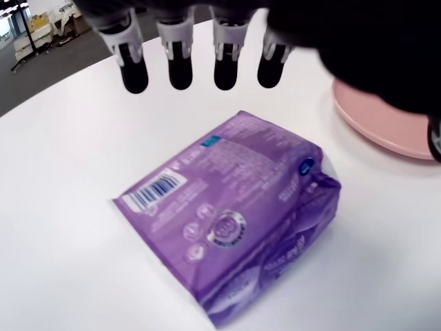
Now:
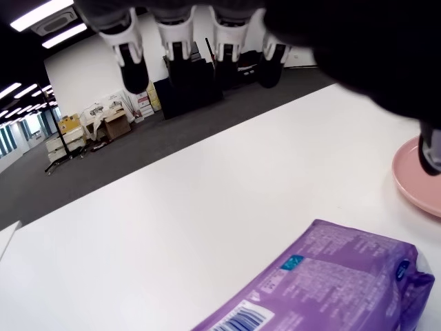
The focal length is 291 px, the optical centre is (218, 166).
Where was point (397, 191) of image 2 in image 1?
[334, 107]
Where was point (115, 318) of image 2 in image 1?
[66, 196]
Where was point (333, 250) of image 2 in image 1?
[245, 135]
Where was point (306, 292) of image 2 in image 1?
[215, 164]
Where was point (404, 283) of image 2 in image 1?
[307, 179]
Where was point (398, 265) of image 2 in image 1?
[302, 160]
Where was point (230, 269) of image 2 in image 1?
[168, 151]
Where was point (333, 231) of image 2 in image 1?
[249, 121]
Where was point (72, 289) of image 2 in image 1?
[31, 175]
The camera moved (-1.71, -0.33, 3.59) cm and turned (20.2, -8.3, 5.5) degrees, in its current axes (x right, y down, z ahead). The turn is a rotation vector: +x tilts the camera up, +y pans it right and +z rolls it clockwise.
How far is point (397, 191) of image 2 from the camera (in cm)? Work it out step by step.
In image 1: (334, 107)
Lens distortion: too large to triangulate
Estimated depth: about 26.6 cm
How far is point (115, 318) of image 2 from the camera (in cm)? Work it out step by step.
In image 1: (66, 196)
Lens distortion: too large to triangulate
Estimated depth: about 23.7 cm
